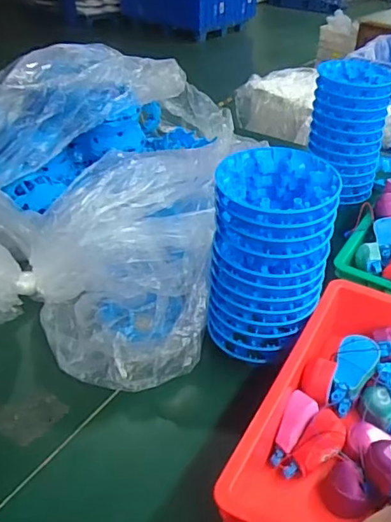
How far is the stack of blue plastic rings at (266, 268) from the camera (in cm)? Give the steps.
Endpoints: (278, 146), (267, 362)
Actual size ≈ 26.2 cm
Apparent size = sqrt((278 - 267)^2 + (362 - 146)^2) = 216 px
Focal length ≈ 490 px
Distance = focal length * actual size / apparent size = 490 * 26.2 / 216 = 59.4 cm
